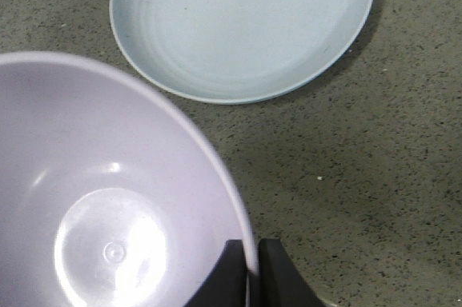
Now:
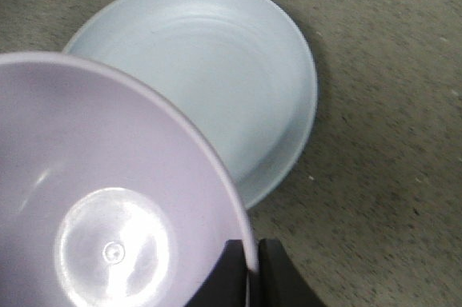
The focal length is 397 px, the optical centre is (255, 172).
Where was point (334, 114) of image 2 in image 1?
[384, 7]
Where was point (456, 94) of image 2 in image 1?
out of view
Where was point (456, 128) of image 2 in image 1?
out of view
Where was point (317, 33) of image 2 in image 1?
out of view
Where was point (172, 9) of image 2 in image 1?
out of view
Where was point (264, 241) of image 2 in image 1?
on the gripper
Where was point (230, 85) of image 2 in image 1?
out of view
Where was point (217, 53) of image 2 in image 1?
out of view
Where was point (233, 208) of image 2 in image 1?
moved
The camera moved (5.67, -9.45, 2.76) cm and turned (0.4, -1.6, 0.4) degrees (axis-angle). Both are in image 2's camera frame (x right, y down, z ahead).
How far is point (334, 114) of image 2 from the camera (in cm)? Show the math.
In image 1: (384, 7)
Lens distortion: small
Without the rotation = (384, 7) rotated by (-0.4, 1.6, -0.4) degrees = (395, 8)
Shift in y = 8 − 114 = -106 px
Pixels from centre = 8 − 172 = -164 px
Depth = (focal length × move down − pixels from centre × move ahead) / shift = (397 × (-9.45) − (-164) × 2.76) / (-106) = (-3751.65 − (-452.64)) / (-106) = -3299.01 / (-106) = 31.1 cm
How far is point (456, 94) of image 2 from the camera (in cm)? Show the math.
In image 1: out of view, so can't triangulate
Depth by eye ≈ 30.3 cm
